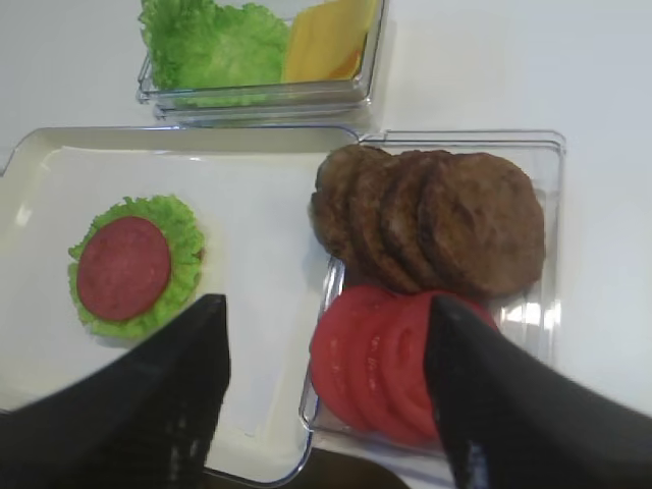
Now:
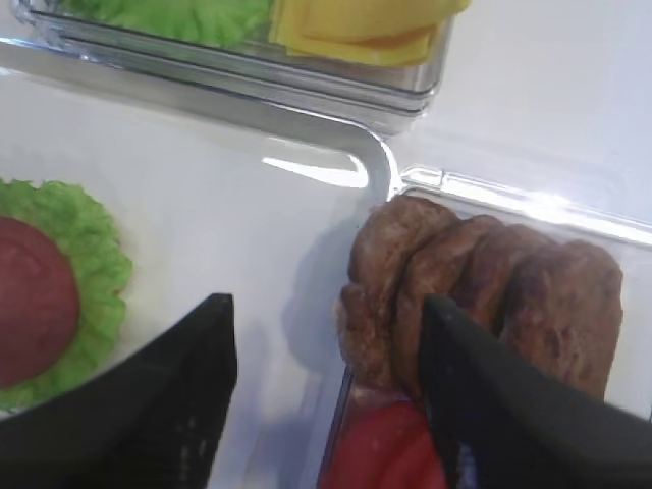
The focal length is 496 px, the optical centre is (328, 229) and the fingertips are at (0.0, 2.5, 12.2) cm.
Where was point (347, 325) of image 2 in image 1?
[315, 212]
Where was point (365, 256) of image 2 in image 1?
[322, 171]
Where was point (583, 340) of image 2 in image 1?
[500, 222]
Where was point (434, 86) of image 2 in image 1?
[364, 79]
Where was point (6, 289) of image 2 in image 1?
[129, 258]
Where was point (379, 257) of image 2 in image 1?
[331, 170]
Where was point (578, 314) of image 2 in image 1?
[487, 199]
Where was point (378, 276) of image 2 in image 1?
[331, 181]
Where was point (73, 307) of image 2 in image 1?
[168, 266]
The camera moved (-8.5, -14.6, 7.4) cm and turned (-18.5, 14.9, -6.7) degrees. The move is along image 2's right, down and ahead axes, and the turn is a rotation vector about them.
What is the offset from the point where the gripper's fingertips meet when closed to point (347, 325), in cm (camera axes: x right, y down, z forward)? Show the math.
In image 1: (315, 212)
Lens distortion: small
Without the rotation = (315, 212) rotated by (18.5, -14.9, 6.7) degrees = (188, 29)
Parallax in y = 29 - 325 = -296 px
Pixels from centre = 29 - 229 = -200 px
Depth = (focal length × move down - pixels from centre × move ahead) / parallax = (496 × (-14.6) - (-200) × 7.4) / (-296) = (-7241.6 - (-1480)) / (-296) = -5761.6 / (-296) = 19.5 cm
Right of the camera = (x - centre x) × depth / focal length = (347 - 328) × 19.5 / 496 = 0.7 cm
Down from the camera = (y - centre y) × depth / focal length = (325 - 229) × 19.5 / 496 = 3.8 cm
Offset = (right, down, depth) - fingertips = (0.7, 3.8, 19.5) - (0.0, 2.5, 12.2) = (0.7, 1.3, 7.3) cm
Would the fingertips close on that exact spot? no
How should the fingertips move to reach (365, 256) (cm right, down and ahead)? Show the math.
In image 1: (322, 171)
Lens distortion: small
Without the rotation = (322, 171) rotated by (18.5, -14.9, 6.7) degrees = (200, -19)
Parallax in y = -19 - 256 = -275 px
Pixels from centre = -19 - 229 = -248 px
Depth = (focal length × move down - pixels from centre × move ahead) / parallax = (496 × (-14.6) - (-248) × 7.4) / (-275) = (-7241.6 - (-1835.2)) / (-275) = -5406.4 / (-275) = 19.7 cm
Right of the camera = (x - centre x) × depth / focal length = (365 - 328) × 19.7 / 496 = 1.5 cm
Down from the camera = (y - centre y) × depth / focal length = (256 - 229) × 19.7 / 496 = 1.1 cm
Offset = (right, down, depth) - fingertips = (1.5, 1.1, 19.7) - (0.0, 2.5, 12.2) = (1.5, -1.4, 7.5) cm
Would the fingertips close on that exact spot? no
